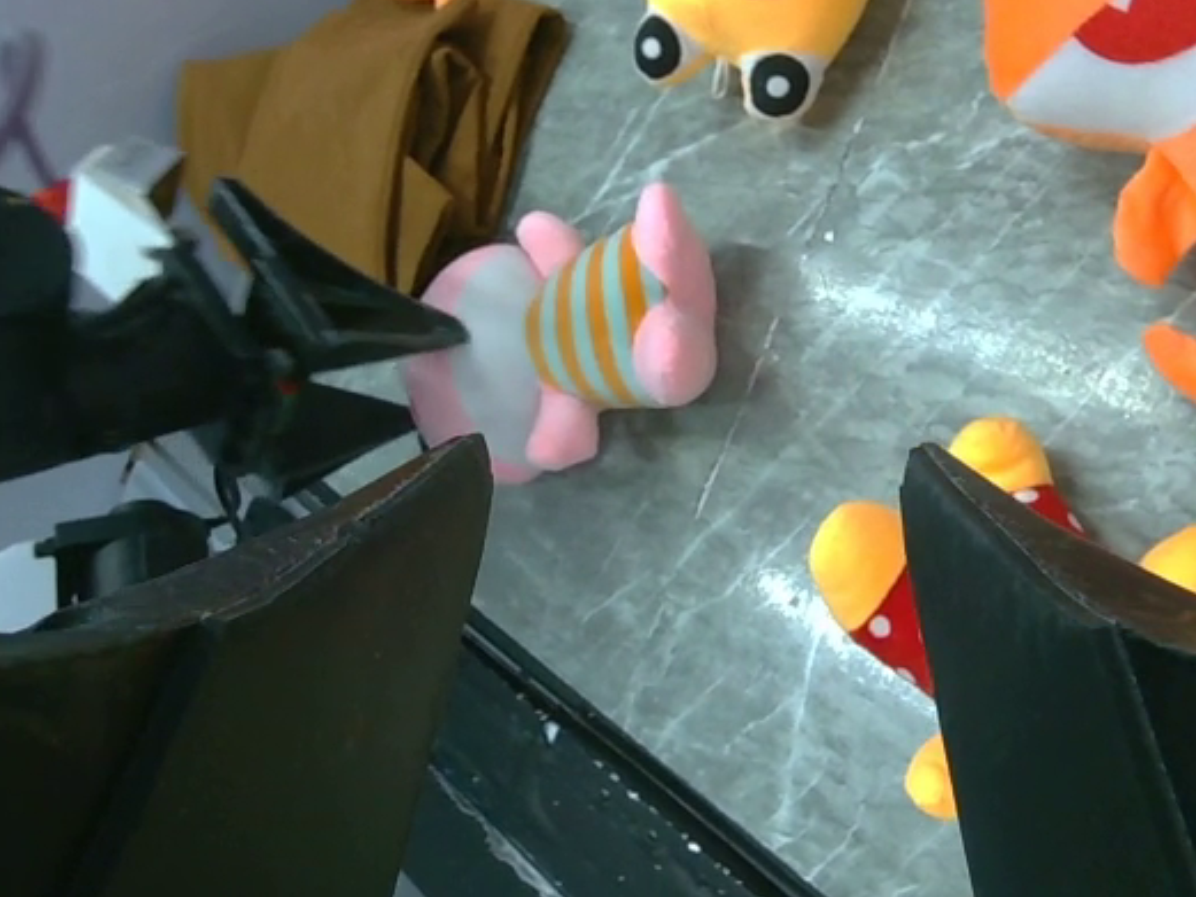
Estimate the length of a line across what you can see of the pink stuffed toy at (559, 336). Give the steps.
True span ≈ 16.5 cm
Endpoints: (416, 419), (706, 252)
Span in pixels = sqrt((706 - 416)^2 + (419 - 252)^2) = 335 px
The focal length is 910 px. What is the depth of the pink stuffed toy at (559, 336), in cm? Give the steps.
Distance = focal length * true span / span in pixels = 910 * 16.5 / 335 = 44.8 cm
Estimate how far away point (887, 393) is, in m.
0.39
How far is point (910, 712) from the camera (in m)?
0.36
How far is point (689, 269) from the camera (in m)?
0.41
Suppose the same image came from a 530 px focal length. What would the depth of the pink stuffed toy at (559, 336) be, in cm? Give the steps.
Distance = focal length * true span / span in pixels = 530 * 16.5 / 335 = 26.1 cm
